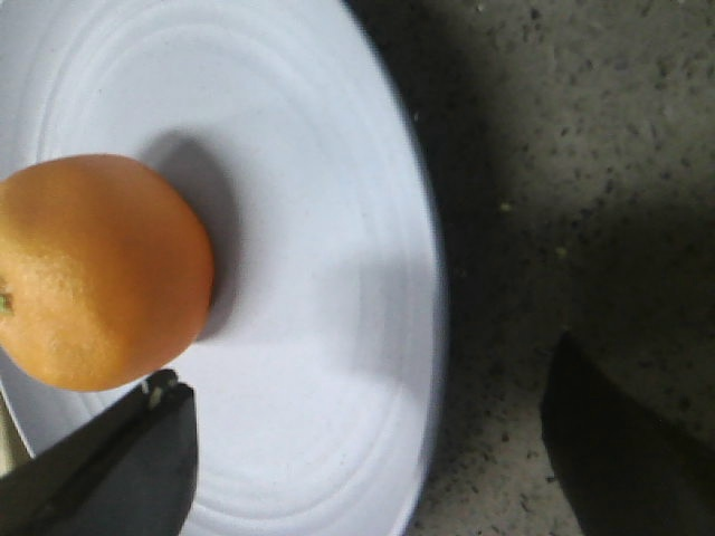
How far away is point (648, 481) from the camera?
0.078 metres

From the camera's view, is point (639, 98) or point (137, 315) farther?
point (137, 315)

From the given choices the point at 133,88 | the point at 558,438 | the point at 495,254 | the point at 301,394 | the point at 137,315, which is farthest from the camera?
the point at 133,88

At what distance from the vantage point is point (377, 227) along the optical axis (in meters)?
0.148

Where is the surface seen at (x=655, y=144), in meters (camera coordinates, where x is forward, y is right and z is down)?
(0.116, 0.063, -0.023)

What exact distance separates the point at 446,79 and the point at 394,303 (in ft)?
0.193

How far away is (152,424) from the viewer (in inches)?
3.81

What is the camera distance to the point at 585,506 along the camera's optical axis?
98 mm

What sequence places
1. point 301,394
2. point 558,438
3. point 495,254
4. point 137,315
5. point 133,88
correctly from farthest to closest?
1. point 133,88
2. point 301,394
3. point 137,315
4. point 495,254
5. point 558,438

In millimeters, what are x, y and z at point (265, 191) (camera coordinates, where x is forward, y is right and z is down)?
(178, -29, -21)

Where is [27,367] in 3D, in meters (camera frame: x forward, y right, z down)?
(0.162, -0.096, 0.033)

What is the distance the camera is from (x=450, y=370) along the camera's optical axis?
0.493 feet

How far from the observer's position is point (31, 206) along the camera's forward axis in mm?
157

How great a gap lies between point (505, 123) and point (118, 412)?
104 mm

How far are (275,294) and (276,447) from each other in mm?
54

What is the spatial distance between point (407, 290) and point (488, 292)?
21 millimetres

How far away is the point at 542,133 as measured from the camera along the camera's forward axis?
0.129m

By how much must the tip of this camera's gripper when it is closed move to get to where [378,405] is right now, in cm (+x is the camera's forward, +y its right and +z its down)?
(4.0, 0.4, 1.1)

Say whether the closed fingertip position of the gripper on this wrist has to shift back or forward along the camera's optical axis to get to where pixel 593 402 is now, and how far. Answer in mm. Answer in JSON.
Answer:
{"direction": "back", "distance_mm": 23}

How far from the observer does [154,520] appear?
98 millimetres

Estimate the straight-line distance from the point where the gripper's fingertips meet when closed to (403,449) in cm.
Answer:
3.2

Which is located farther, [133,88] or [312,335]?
[133,88]

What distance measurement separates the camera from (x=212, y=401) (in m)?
0.207

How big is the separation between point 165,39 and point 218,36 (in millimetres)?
26

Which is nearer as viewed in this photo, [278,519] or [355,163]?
[355,163]

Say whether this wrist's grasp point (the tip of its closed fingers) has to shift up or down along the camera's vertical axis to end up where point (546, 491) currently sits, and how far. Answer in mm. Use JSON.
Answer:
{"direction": "down", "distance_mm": 28}
